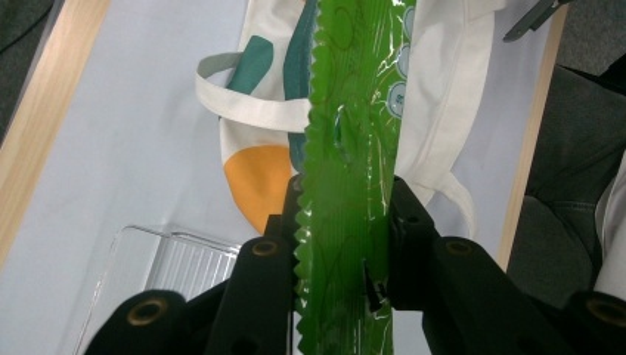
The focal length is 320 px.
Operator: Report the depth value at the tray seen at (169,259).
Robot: 334mm
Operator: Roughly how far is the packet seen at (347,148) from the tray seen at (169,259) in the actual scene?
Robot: 315mm
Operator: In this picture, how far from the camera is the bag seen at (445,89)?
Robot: 300mm
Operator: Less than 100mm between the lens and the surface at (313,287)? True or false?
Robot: true
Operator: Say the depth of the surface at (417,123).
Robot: 309mm
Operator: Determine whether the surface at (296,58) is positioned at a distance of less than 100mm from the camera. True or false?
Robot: false
